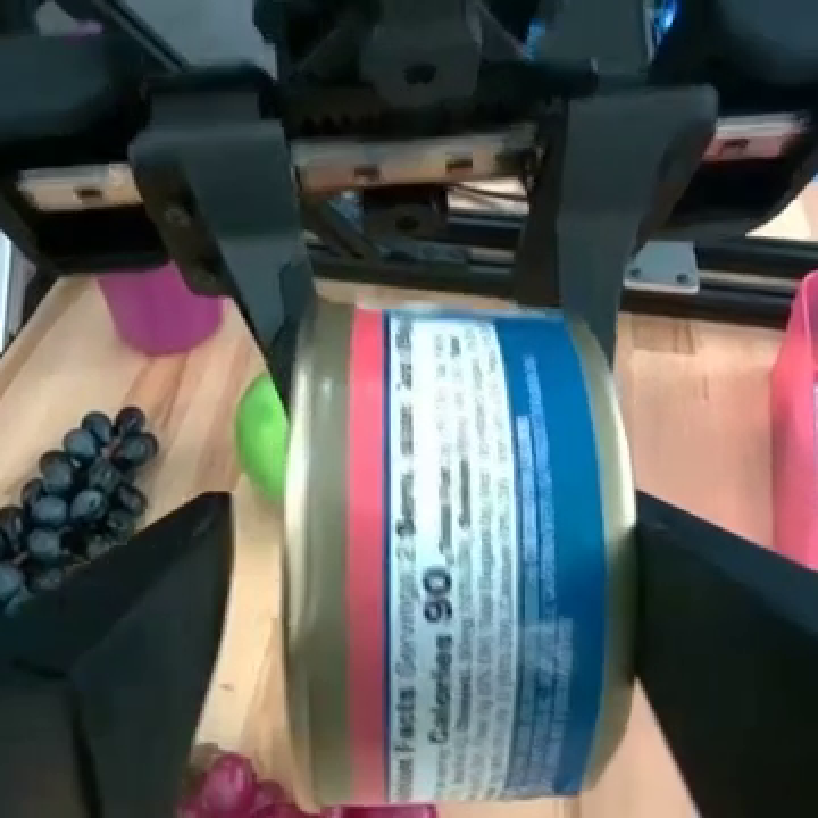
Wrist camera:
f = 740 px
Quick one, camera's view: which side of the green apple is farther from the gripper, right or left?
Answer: Left
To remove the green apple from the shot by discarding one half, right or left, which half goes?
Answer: Left
